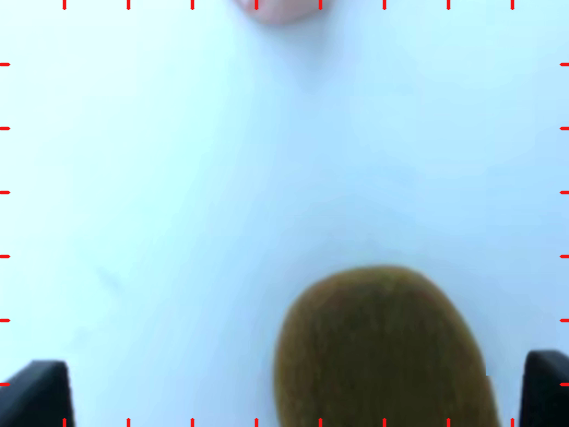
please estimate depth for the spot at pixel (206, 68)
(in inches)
7.0
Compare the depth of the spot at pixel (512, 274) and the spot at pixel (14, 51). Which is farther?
spot at pixel (512, 274)
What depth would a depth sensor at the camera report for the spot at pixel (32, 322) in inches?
7.0
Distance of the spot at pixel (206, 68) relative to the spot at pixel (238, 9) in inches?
0.7
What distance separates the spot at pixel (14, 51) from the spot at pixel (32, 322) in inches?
2.8
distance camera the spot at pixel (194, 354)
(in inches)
7.2
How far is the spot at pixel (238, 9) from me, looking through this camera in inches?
7.0
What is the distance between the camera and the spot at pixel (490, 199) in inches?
7.6
